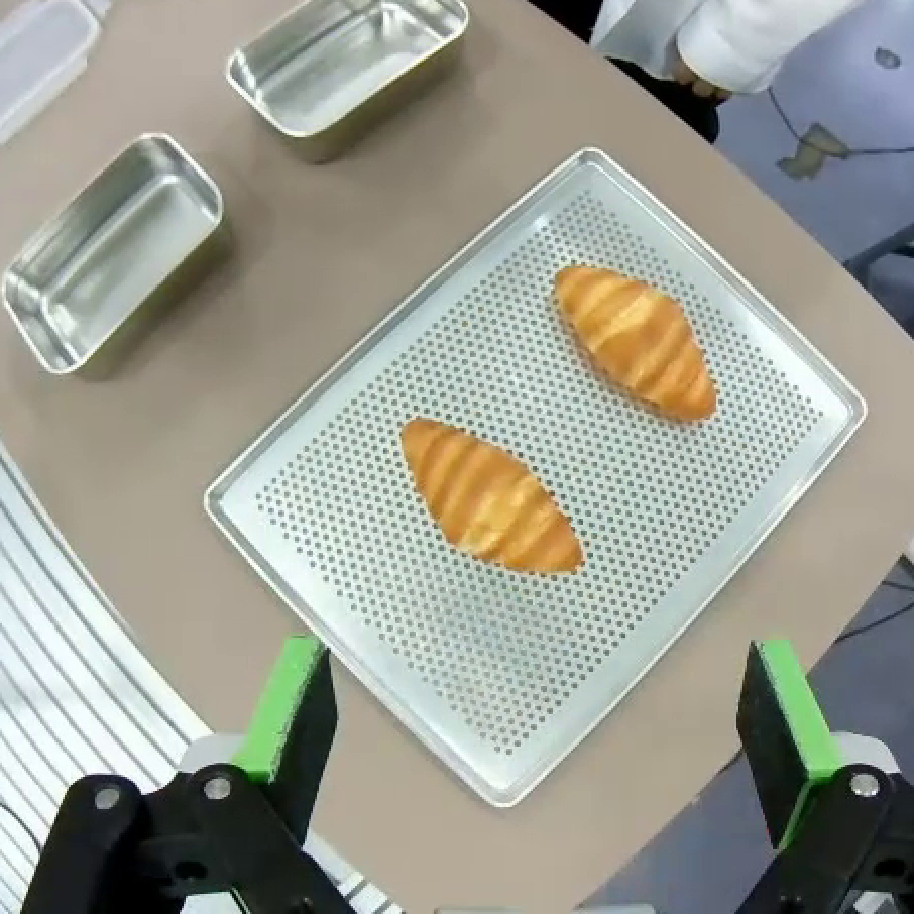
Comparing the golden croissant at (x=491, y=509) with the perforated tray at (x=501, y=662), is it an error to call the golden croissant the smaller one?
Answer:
no
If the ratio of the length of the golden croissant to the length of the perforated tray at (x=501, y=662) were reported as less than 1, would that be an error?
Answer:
no
